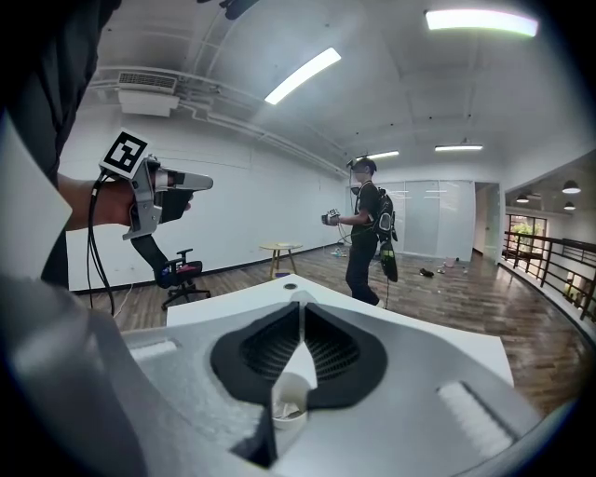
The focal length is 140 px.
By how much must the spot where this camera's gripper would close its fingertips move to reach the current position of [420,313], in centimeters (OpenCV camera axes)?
(134.1, 80.4, 110.1)

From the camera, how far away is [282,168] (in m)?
3.226

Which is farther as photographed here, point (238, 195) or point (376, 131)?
point (376, 131)

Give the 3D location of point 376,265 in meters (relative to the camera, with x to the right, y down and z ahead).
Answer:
(1.621, 0.615, 2.862)

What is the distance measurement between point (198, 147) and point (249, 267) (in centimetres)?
246.4

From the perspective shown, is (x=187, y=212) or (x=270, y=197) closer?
(x=187, y=212)

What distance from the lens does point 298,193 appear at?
3664mm

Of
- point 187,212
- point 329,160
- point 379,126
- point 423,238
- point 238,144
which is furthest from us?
point 329,160

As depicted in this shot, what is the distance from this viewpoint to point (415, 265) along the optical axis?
2708 millimetres

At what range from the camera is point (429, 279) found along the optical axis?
6.471 feet

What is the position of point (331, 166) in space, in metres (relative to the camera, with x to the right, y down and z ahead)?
(0.824, -2.090, 3.813)

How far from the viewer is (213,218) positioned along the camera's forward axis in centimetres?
227.2

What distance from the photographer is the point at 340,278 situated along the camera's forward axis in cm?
235.4

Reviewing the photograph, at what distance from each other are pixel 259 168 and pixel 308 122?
1818 millimetres

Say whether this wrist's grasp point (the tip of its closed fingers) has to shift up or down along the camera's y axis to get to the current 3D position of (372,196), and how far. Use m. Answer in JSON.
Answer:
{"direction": "up", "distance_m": 0.408}

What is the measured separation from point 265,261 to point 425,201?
461.0 centimetres

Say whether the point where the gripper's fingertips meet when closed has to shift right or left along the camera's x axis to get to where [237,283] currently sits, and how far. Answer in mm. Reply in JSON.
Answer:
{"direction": "left", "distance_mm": 1023}

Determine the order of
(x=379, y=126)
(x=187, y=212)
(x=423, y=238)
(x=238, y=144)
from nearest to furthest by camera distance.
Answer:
(x=187, y=212)
(x=238, y=144)
(x=379, y=126)
(x=423, y=238)

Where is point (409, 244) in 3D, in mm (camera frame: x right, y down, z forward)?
(3177, 196, 3629)

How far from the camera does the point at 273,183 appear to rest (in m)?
3.091

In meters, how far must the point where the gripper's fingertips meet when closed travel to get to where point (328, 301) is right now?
0.414

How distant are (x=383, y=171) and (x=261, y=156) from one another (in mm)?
3733

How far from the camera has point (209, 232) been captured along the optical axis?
7.368 ft

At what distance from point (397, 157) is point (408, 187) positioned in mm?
1027

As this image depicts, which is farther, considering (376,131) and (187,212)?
(376,131)

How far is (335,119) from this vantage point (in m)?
2.851

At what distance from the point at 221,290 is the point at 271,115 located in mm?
3419
